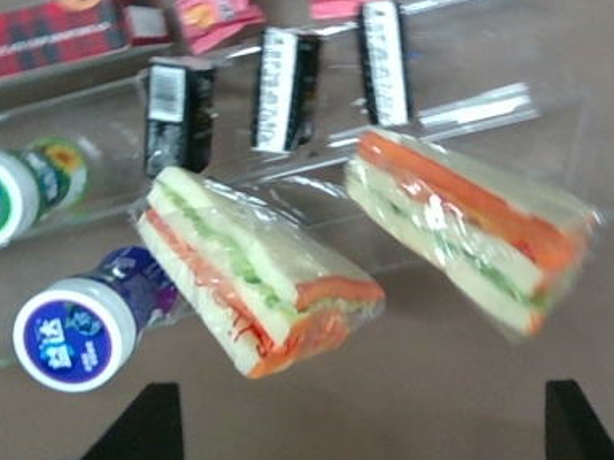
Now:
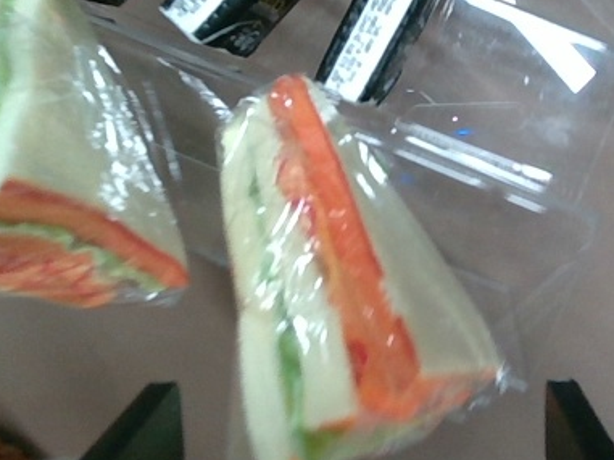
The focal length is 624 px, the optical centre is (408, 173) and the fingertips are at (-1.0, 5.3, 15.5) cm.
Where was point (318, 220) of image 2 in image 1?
[449, 199]
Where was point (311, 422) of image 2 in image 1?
[527, 291]
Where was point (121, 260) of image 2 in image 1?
[350, 300]
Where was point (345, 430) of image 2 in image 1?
[545, 286]
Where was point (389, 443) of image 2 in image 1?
[566, 283]
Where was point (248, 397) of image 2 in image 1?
[486, 306]
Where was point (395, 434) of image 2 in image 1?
[566, 277]
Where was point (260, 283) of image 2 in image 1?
[445, 252]
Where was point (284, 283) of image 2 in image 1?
[459, 242]
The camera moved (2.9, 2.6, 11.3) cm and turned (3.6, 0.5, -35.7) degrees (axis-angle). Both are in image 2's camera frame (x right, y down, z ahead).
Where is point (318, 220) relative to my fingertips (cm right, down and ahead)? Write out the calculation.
Same point in image 1: (449, 199)
Lens distortion: small
Without the rotation = (449, 199) rotated by (-3.6, -0.5, 35.7) degrees = (409, 253)
Disparity in x = 409 - 318 = 91 px
Pixels from centre = 409 - 408 = 1 px
Depth = (focal length * move right - pixels from centre * move ahead) / disparity = (624 * 2.9 - 1 * 11.3) / 91 = (1809.6 - 11.3) / 91 = 1798.3 / 91 = 19.8 cm
Right of the camera = (x - centre x) * depth / focal length = (318 - 408) * 19.8 / 624 = -2.9 cm
Down from the camera = (y - centre y) * depth / focal length = (220 - 173) * 19.8 / 624 = 1.5 cm
Offset = (right, down, depth) - fingertips = (-2.9, 1.5, 19.8) - (-1.0, 5.3, 15.5) = (-1.9, -3.8, 4.3) cm
Between the fingers? no
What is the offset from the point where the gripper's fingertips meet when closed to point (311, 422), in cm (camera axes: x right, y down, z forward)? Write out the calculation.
Same point in image 1: (527, 291)
Lens distortion: small
Without the rotation = (527, 291) rotated by (-3.6, -0.5, 35.7) degrees = (419, 376)
Disparity in x = 419 - 311 = 108 px
Pixels from centre = 419 - 408 = 11 px
Depth = (focal length * move right - pixels from centre * move ahead) / disparity = (624 * 2.9 - 11 * 11.3) / 108 = (1809.6 - 124.3) / 108 = 1685.3 / 108 = 15.6 cm
Right of the camera = (x - centre x) * depth / focal length = (311 - 408) * 15.6 / 624 = -2.4 cm
Down from the camera = (y - centre y) * depth / focal length = (422 - 173) * 15.6 / 624 = 6.2 cm
Offset = (right, down, depth) - fingertips = (-2.4, 6.2, 15.6) - (-1.0, 5.3, 15.5) = (-1.4, 0.9, 0.1) cm
Between the fingers? yes
